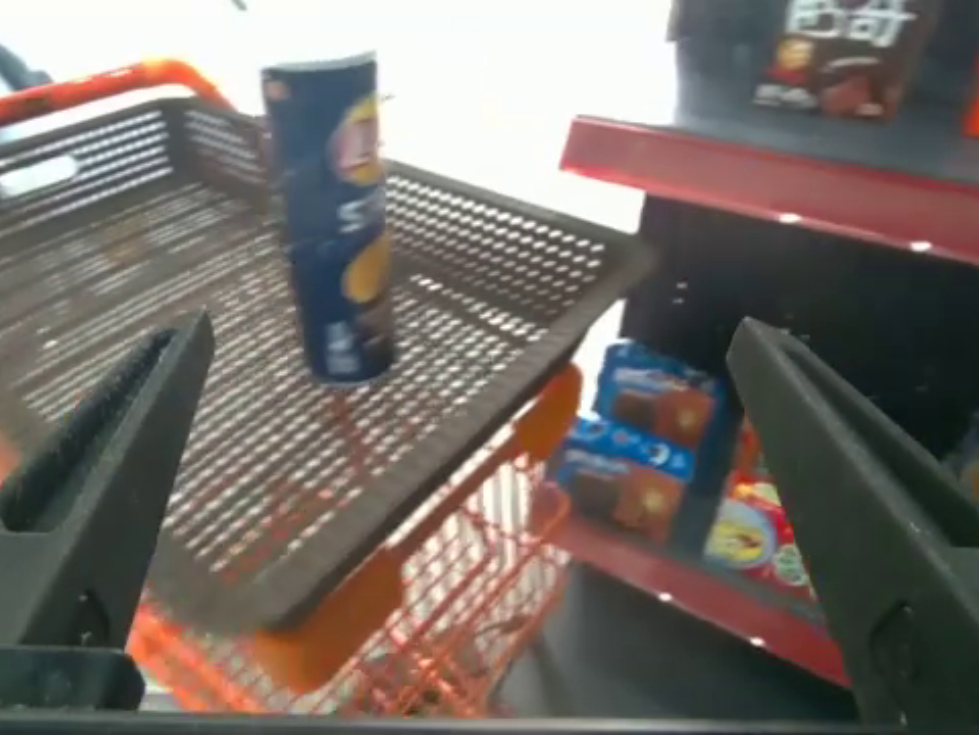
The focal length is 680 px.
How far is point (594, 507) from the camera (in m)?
0.701
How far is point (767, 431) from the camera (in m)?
0.115
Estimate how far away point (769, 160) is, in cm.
43.6
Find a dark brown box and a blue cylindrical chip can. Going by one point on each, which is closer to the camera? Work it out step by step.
Dark brown box: at (847, 52), depth ≈ 44.7 cm
Blue cylindrical chip can: at (321, 92), depth ≈ 33.3 cm
Comparison: 33.3 < 44.7
Closer: blue cylindrical chip can
